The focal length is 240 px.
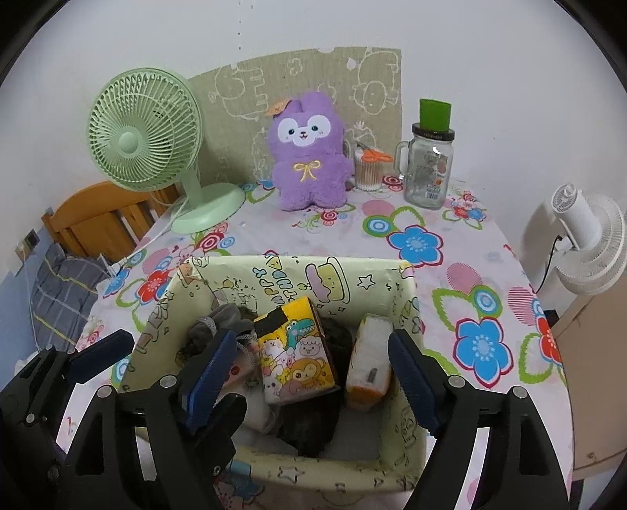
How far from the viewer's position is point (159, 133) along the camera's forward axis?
247 mm

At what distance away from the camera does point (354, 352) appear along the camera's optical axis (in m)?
0.146

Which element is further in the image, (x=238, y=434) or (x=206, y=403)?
(x=238, y=434)

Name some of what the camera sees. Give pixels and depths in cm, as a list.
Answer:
- rolled grey sock [220,322]: 18.4 cm
- yellow cartoon-print pack [298,357]: 15.6 cm

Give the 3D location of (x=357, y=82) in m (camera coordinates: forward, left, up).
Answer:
(0.349, -0.087, 0.350)

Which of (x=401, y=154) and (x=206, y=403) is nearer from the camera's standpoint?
(x=206, y=403)

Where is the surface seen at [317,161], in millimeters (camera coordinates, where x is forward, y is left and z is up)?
(362, -9, 173)

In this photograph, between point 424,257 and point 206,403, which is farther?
point 424,257

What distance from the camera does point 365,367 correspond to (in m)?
0.136

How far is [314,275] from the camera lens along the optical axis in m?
0.188

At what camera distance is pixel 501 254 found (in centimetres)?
28.6

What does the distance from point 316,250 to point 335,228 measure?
5.4 centimetres

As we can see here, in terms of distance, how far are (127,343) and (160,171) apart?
0.929 ft

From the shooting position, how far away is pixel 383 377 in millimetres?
131

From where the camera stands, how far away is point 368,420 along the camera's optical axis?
0.171 m

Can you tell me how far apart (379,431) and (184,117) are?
423mm

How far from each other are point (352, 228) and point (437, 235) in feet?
0.433

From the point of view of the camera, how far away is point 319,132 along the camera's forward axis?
354 millimetres
